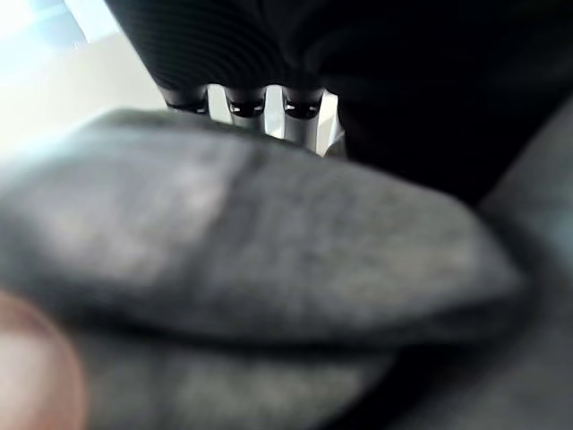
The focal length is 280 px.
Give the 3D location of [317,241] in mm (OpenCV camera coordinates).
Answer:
(5, 2, 58)

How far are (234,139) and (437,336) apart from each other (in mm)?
62

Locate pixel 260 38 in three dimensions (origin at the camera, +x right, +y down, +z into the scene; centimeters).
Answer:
(-0.8, -4.7, 6.8)

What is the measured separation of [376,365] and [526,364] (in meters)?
0.032

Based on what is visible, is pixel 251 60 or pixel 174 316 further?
pixel 251 60

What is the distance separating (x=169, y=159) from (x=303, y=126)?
0.081 metres

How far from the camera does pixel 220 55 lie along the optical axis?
73 millimetres

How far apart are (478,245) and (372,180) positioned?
0.026 m

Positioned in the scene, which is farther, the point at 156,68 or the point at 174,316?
the point at 156,68

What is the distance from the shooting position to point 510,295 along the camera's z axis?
0.055 m

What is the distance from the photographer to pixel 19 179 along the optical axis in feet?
0.197

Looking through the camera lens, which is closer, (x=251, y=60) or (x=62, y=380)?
(x=62, y=380)

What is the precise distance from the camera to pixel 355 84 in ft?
0.202

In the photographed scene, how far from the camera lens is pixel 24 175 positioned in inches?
2.39

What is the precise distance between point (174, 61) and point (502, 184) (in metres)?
0.086

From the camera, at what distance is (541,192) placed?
0.183ft

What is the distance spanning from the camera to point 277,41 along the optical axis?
6.4cm

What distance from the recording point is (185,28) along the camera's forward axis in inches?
2.54

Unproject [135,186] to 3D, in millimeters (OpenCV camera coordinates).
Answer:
(-34, -10, 61)

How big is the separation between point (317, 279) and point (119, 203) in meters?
0.044

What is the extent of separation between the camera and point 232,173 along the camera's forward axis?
0.208 ft
